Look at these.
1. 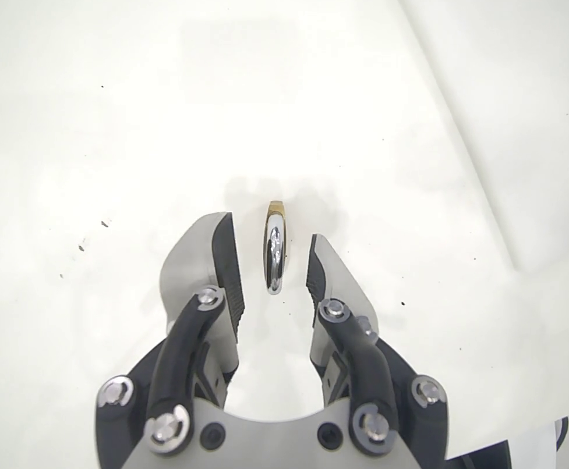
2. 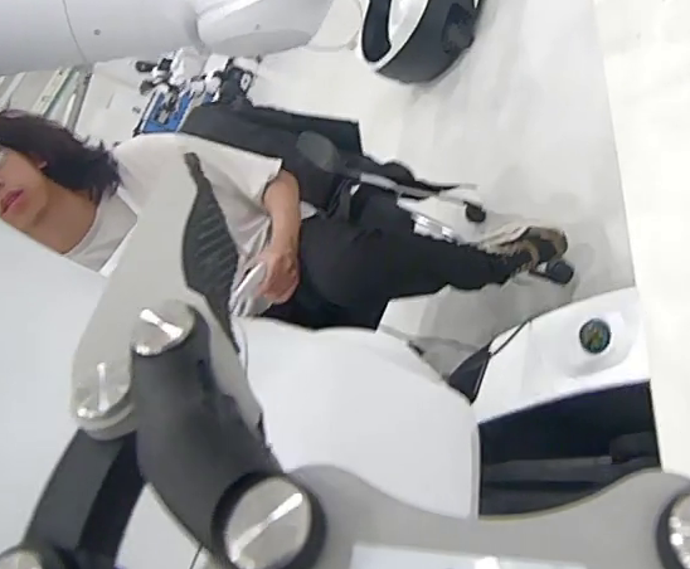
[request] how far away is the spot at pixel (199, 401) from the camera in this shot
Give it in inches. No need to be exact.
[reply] 3
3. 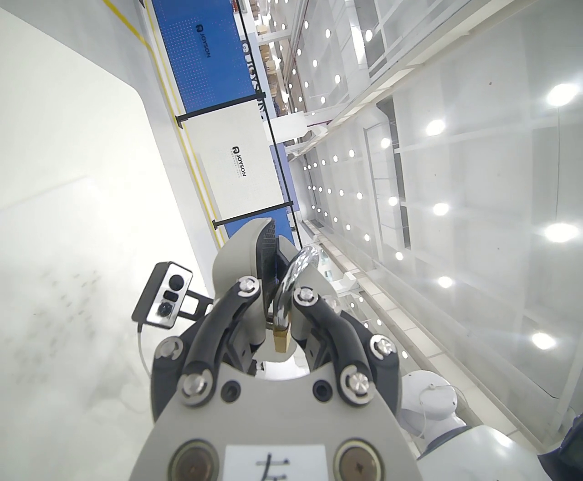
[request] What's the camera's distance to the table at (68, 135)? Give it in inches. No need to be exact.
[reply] 10
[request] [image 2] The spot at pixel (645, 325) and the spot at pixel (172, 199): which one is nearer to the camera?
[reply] spot at pixel (172, 199)
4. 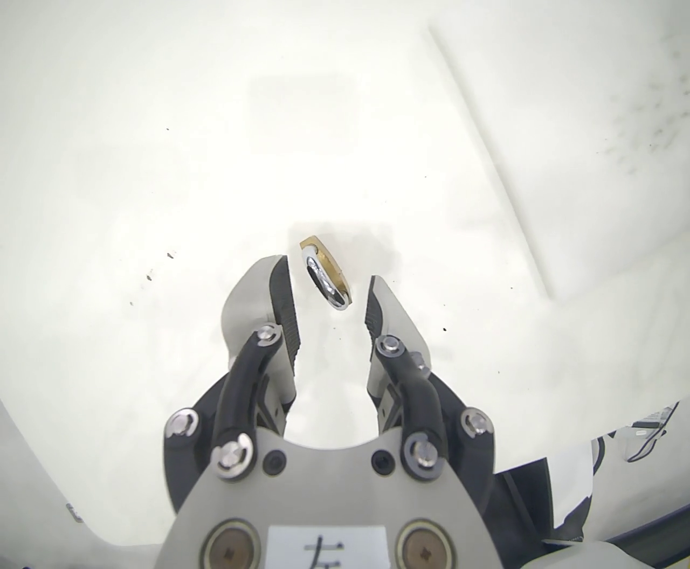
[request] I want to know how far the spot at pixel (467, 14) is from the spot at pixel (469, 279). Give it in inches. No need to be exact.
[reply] 6
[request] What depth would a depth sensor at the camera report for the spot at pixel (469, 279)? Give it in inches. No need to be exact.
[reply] 7
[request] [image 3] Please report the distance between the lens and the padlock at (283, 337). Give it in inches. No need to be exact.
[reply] 5
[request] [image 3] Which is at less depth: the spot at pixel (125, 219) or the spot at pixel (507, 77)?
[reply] spot at pixel (125, 219)
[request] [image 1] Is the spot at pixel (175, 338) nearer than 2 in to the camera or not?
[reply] no
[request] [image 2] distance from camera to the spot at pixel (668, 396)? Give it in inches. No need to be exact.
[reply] 12
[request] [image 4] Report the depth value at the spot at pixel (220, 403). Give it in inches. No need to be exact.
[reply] 3
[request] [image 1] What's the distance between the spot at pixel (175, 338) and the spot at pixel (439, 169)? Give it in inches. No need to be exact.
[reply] 7
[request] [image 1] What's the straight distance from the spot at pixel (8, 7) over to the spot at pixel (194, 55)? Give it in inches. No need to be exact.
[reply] 5
